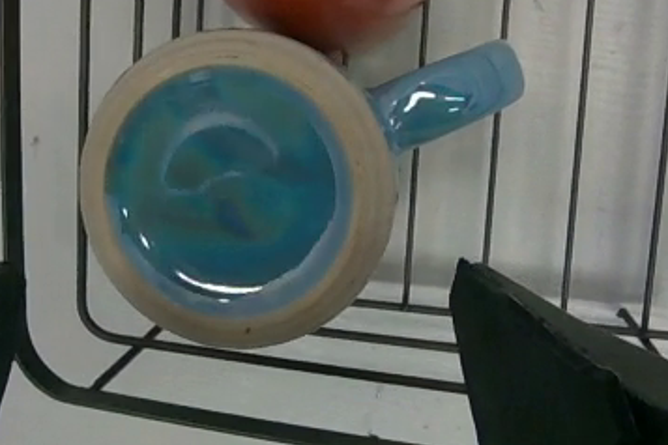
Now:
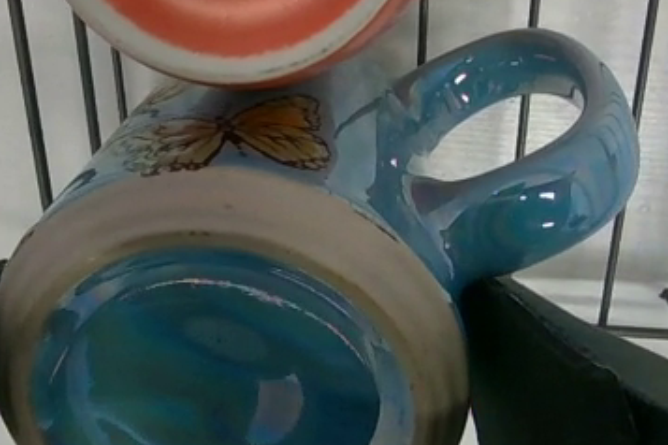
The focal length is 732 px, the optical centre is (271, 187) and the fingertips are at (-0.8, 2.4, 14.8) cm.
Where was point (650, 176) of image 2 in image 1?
[598, 206]
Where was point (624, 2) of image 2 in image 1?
[570, 70]
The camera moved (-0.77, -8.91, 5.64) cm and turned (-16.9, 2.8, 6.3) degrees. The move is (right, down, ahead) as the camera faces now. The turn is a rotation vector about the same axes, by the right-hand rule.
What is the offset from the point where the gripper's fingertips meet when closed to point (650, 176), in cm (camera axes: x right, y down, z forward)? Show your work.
Same point in image 1: (598, 206)
Lens distortion: small
Without the rotation = (598, 206) rotated by (16.9, -2.8, -6.3) degrees = (557, -48)
Disparity in y = -48 - 176 = -224 px
Pixels from centre = -48 - 187 = -235 px
Depth = (focal length * move down - pixels from centre * move ahead) / disparity = (732 * (-8.91) - (-235) * 5.64) / (-224) = (-6522.12 - (-1325.4)) / (-224) = -5196.72 / (-224) = 23.2 cm
Right of the camera = (x - centre x) * depth / focal length = (650 - 271) * 23.2 / 732 = 12.0 cm
Down from the camera = (y - centre y) * depth / focal length = (176 - 187) * 23.2 / 732 = -0.3 cm
Offset = (right, down, depth) - fingertips = (12.0, -0.3, 23.2) - (-0.8, 2.4, 14.8) = (12.8, -2.7, 8.4) cm
Between the fingers? no
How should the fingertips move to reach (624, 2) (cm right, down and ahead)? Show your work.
Same point in image 1: (570, 70)
Lens distortion: small
Without the rotation = (570, 70) rotated by (16.9, -2.8, -6.3) degrees = (529, -199)
Disparity in y = -199 - 2 = -201 px
Pixels from centre = -199 - 187 = -386 px
Depth = (focal length * move down - pixels from centre * move ahead) / disparity = (732 * (-8.91) - (-386) * 5.64) / (-201) = (-6522.12 - (-2177.04)) / (-201) = -4345.08 / (-201) = 21.6 cm
Right of the camera = (x - centre x) * depth / focal length = (624 - 271) * 21.6 / 732 = 10.4 cm
Down from the camera = (y - centre y) * depth / focal length = (2 - 187) * 21.6 / 732 = -5.5 cm
Offset = (right, down, depth) - fingertips = (10.4, -5.5, 21.6) - (-0.8, 2.4, 14.8) = (11.2, -7.9, 6.8) cm
Between the fingers? no
